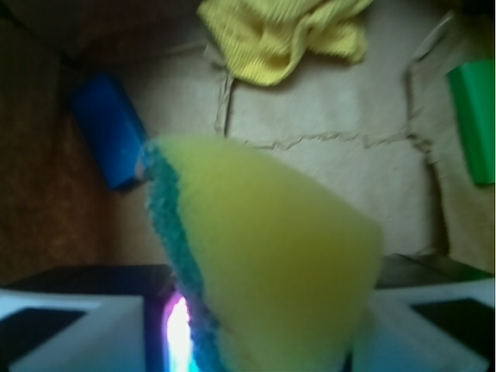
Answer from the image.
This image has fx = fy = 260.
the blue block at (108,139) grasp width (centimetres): 3
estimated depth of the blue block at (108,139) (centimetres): 14
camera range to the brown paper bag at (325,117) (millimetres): 142
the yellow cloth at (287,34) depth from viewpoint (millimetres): 117
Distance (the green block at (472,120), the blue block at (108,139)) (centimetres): 20
